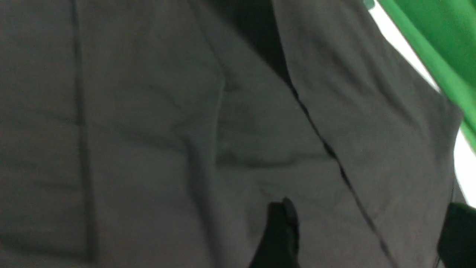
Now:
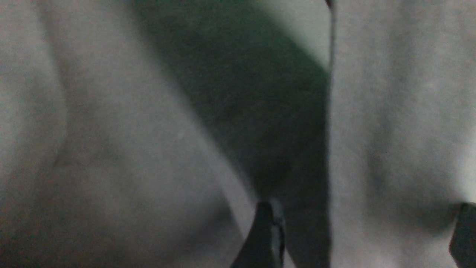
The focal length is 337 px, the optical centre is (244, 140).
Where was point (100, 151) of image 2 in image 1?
[233, 86]
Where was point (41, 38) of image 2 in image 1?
[209, 52]
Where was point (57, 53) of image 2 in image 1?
[215, 57]
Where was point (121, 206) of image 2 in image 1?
[243, 103]
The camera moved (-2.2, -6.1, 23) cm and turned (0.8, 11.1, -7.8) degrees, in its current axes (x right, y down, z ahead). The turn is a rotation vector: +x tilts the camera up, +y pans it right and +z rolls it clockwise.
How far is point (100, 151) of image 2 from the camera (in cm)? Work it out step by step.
Match in image 1: (233, 86)
Lens distortion: small
With the camera's turn undone = (233, 86) rotated by (-0.8, -11.1, 7.8) degrees = (174, 84)
Disparity in x = 174 - 100 = 74 px
Pixels from centre = 174 - 244 = -70 px
Depth = (focal length * move right - pixels from centre * move ahead) / disparity = (337 * (-2.2) - (-70) * 23) / 74 = (-741.4 - (-1610)) / 74 = 868.6 / 74 = 11.7 cm
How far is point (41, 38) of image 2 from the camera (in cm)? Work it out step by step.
Match in image 1: (209, 52)
Lens distortion: small
With the camera's turn undone = (209, 52) rotated by (-0.8, -11.1, 7.8) degrees = (154, 45)
Disparity in x = 154 - 41 = 113 px
Pixels from centre = 154 - 244 = -90 px
Depth = (focal length * move right - pixels from centre * move ahead) / disparity = (337 * (-2.2) - (-90) * 23) / 113 = (-741.4 - (-2070)) / 113 = 1328.6 / 113 = 11.8 cm
